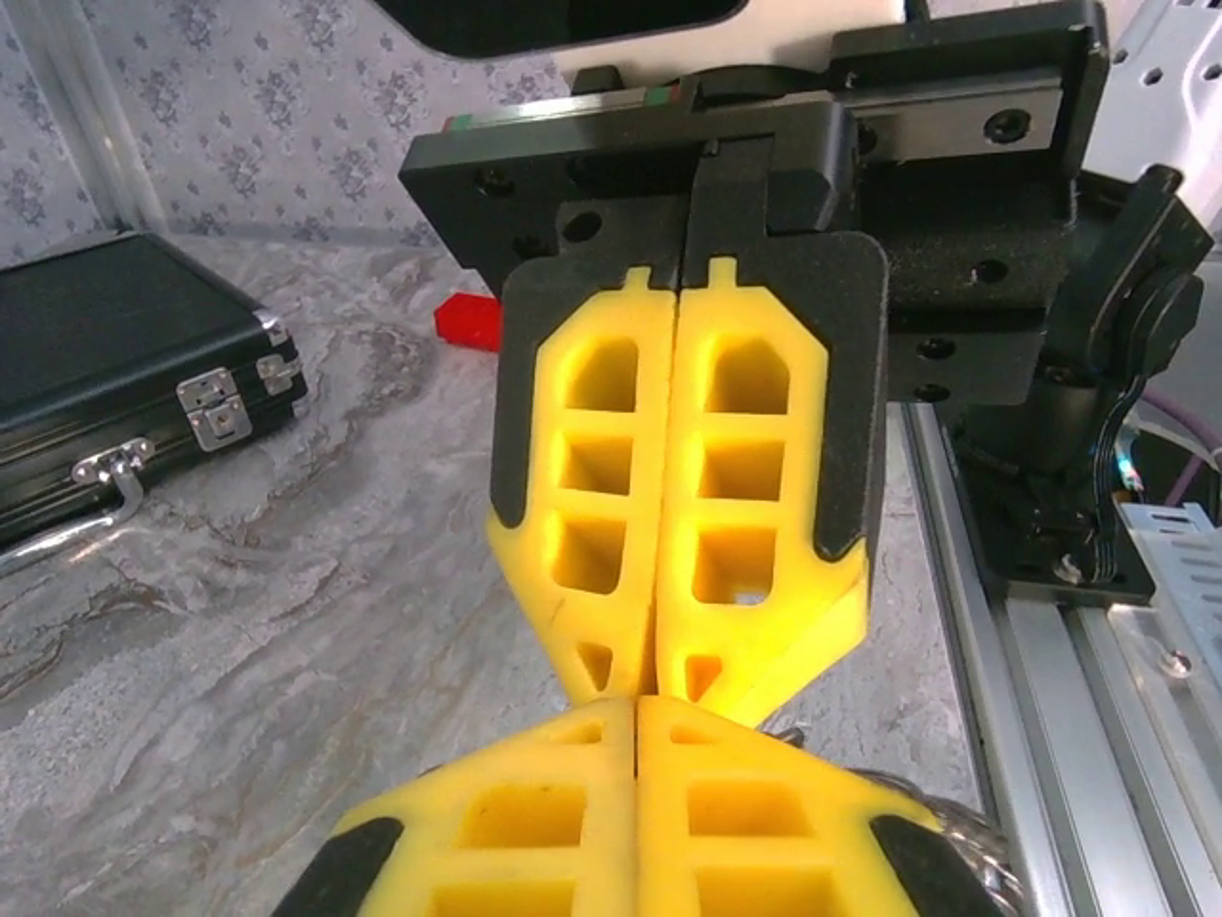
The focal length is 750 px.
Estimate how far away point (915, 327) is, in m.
0.131
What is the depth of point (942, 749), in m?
0.270
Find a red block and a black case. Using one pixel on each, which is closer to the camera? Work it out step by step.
Red block: pixel (468, 319), depth ~ 49.5 cm
Black case: pixel (134, 348), depth ~ 37.3 cm
Comparison: 37.3 < 49.5
Closer: black case
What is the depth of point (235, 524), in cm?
36.8
